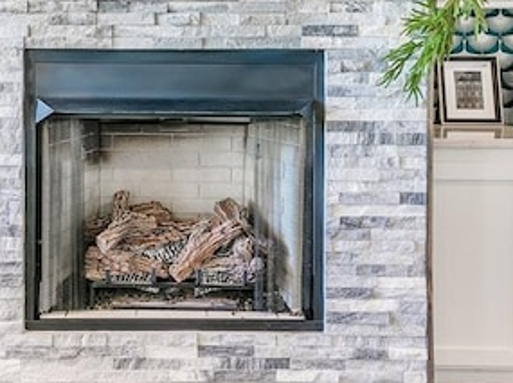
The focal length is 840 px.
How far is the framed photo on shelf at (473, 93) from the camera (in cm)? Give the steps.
Endpoints: (468, 55), (468, 123)
Actual size ≈ 26.3 cm
Size in pixels = 123 - 55 = 68 px
Distance from the camera = focal length · actual size / size in pixels = 840 · 26.3 / 68 = 324.9 cm
